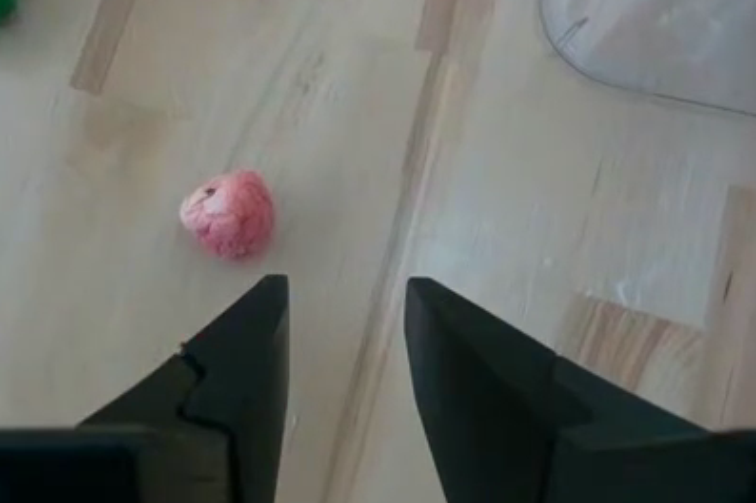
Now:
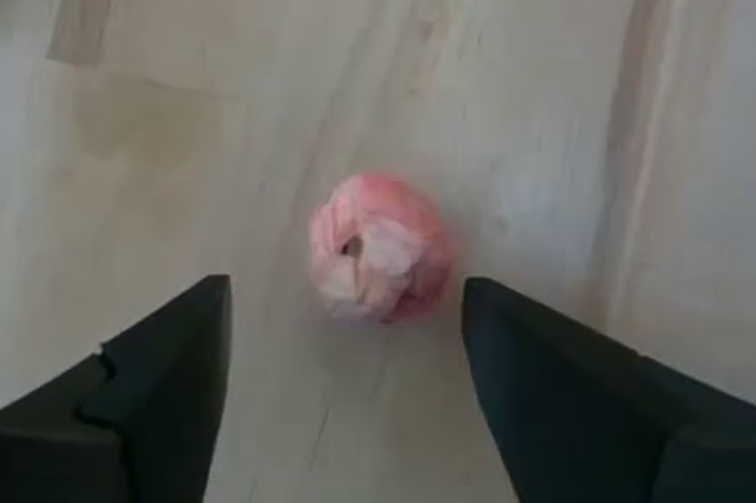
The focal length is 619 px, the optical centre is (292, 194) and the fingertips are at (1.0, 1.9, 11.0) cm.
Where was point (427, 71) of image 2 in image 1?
[305, 111]
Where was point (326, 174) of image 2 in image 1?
[239, 168]
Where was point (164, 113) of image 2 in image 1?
[141, 125]
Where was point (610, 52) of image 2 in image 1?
[408, 110]
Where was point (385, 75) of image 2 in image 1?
[279, 111]
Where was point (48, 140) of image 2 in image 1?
[64, 137]
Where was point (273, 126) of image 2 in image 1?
[209, 137]
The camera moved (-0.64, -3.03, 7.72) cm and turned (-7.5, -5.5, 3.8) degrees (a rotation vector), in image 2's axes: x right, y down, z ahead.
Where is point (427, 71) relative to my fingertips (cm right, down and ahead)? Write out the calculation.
Match in image 1: (305, 111)
Lens distortion: small
With the camera's turn undone = (305, 111) rotated by (7.5, 5.5, -3.8) degrees = (357, 23)
Parallax in x = 357 - 427 = -70 px
Pixels from centre = 357 - 292 = 65 px
Depth = (focal length * move right - pixels from centre * move ahead) / parallax = (619 * (-0.64) - 65 * 7.72) / (-70) = (-396.16 - 501.8) / (-70) = -897.96 / (-70) = 12.8 cm
Right of the camera = (x - centre x) * depth / focal length = (427 - 292) * 12.8 / 619 = 2.8 cm
Down from the camera = (y - centre y) * depth / focal length = (71 - 194) * 12.8 / 619 = -2.5 cm
Offset = (right, down, depth) - fingertips = (2.8, -2.5, 12.8) - (1.0, 1.9, 11.0) = (1.8, -4.4, 1.8) cm
Between the fingers? no
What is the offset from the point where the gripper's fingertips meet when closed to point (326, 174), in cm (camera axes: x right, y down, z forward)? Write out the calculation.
Match in image 1: (239, 168)
Lens distortion: small
With the camera's turn undone = (239, 168) rotated by (7.5, 5.5, -3.8) degrees = (294, 88)
Parallax in y = 88 - 174 = -86 px
Pixels from centre = 88 - 194 = -106 px
Depth = (focal length * move down - pixels from centre * move ahead) / parallax = (619 * (-3.03) - (-106) * 7.72) / (-86) = (-1875.57 - (-818.32)) / (-86) = -1057.25 / (-86) = 12.3 cm
Right of the camera = (x - centre x) * depth / focal length = (326 - 292) * 12.3 / 619 = 0.7 cm
Down from the camera = (y - centre y) * depth / focal length = (174 - 194) * 12.3 / 619 = -0.4 cm
Offset = (right, down, depth) - fingertips = (0.7, -0.4, 12.3) - (1.0, 1.9, 11.0) = (-0.3, -2.3, 1.3) cm
Between the fingers? no
